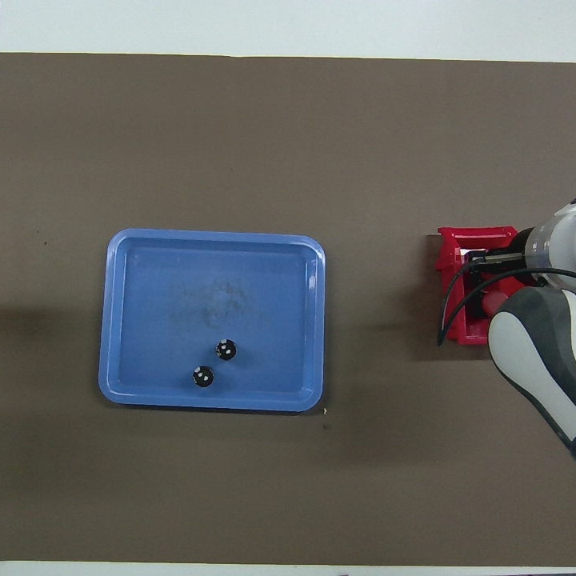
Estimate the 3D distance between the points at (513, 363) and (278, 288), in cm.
40.1
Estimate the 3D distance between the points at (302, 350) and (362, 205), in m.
0.252
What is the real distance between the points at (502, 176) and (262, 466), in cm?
59.5
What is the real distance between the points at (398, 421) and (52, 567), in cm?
56.3
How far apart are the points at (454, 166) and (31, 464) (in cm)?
80.9
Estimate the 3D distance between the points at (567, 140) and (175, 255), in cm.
65.7
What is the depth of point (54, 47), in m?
0.903
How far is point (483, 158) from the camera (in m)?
0.882
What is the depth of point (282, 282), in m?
0.856
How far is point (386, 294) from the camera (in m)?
0.853
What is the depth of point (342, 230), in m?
0.872
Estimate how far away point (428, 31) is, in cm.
90.8
